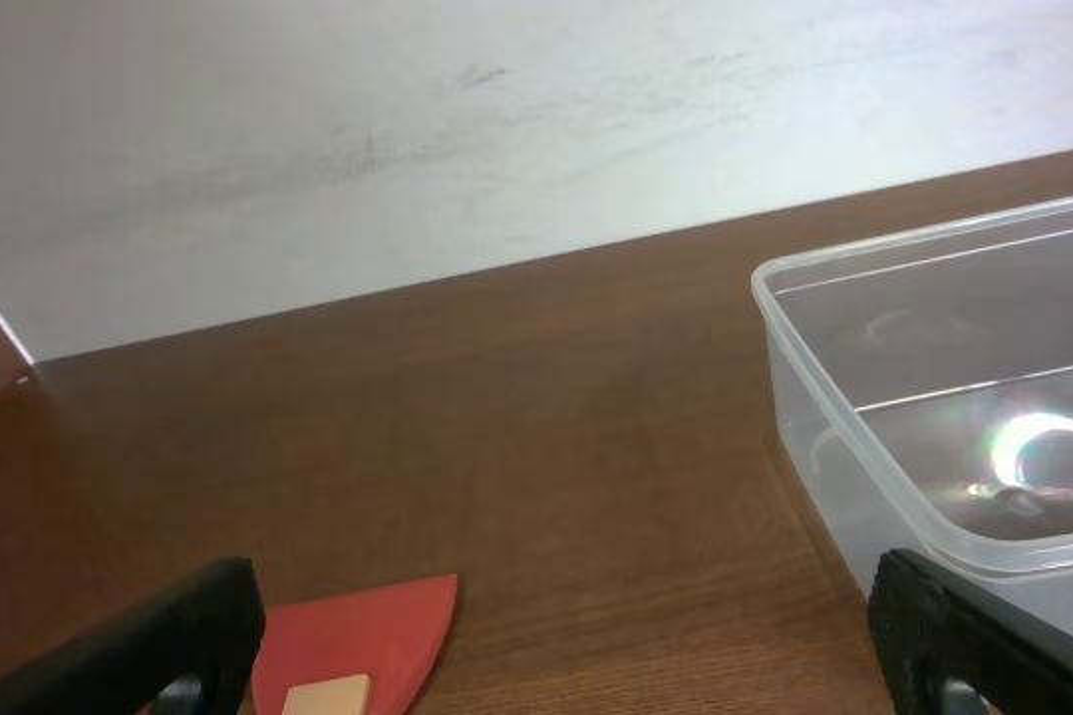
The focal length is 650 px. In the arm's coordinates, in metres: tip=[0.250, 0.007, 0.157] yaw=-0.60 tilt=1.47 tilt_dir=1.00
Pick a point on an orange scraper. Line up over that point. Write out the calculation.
Orange scraper: at (350, 646)
Spot straight below the gripper: below the image
Gap right in the image ≈ -0.127 m
Gap up in the image ≈ 0.107 m
Image right, in the arm's axes = (cos(yaw), sin(yaw)) = (cos(-0.60), sin(-0.60)) = (0.825, -0.565)
Image up, in the arm's axes = (-sin(yaw), cos(yaw)) = (0.565, 0.825)
Move = gap right × image right + gap up × image up = -0.127 × (0.825, -0.565) + 0.107 × (0.565, 0.825) = (-0.044, 0.160) m
Target = tip + move = (0.250, 0.007) + (-0.044, 0.160) = (0.206, 0.167) m
Distance to move = √((-0.044)² + 0.160²) = 0.166 m
Lined up to begin with (within 0.02 m)? 0.166 ≥ 0.02, so no
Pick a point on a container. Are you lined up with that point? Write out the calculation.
Container: at (986, 340)
Spot straight below the gripper: below the image
Gap right in the image ≈ 0.197 m
Gap up in the image ≈ 0.229 m
Image right, in the arm's axes = (cos(yaw), sin(yaw)) = (cos(-0.60), sin(-0.60)) = (0.825, -0.565)
Image up, in the arm's axes = (-sin(yaw), cos(yaw)) = (0.565, 0.825)
Move = gap right × image right + gap up × image up = 0.197 × (0.825, -0.565) + 0.229 × (0.565, 0.825) = (0.292, 0.078) m
Target = tip + move = (0.250, 0.007) + (0.292, 0.078) = (0.542, 0.085) m
Distance to move = √(0.292² + 0.078²) = 0.302 m
Lined up (within 0.02 m)? 0.302 ≥ 0.02, so no
